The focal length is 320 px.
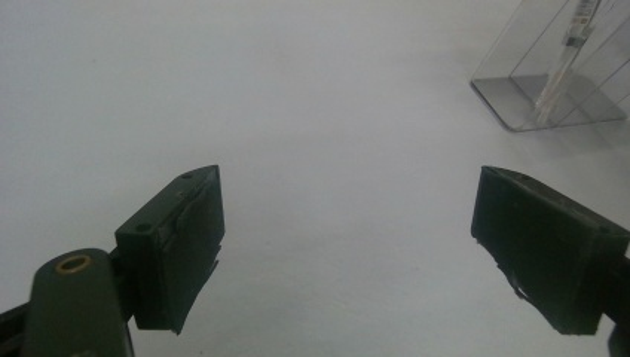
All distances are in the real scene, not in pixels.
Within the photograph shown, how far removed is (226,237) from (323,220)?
0.159 feet

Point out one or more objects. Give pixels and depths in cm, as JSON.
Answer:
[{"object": "slim pale pen", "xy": [563, 60], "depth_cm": 20.4}]

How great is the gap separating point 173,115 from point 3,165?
0.082 m

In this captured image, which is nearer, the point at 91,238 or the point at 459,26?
the point at 91,238

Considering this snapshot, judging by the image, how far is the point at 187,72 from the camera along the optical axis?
0.213m

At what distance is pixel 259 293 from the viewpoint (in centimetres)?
14.1

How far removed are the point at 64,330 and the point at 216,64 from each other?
20.5 centimetres

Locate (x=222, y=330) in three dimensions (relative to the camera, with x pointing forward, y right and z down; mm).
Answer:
(130, -38, 62)

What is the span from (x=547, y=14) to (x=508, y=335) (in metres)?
0.195

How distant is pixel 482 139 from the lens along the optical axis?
8.77 inches

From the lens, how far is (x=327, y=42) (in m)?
0.259

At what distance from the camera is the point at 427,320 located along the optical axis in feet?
0.477

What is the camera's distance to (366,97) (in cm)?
22.8

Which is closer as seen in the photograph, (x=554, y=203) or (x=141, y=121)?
(x=554, y=203)

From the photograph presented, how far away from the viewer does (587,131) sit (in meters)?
0.248

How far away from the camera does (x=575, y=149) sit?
0.233 m

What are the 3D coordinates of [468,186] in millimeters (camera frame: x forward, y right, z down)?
(195, 93, 5)

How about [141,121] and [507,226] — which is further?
[141,121]
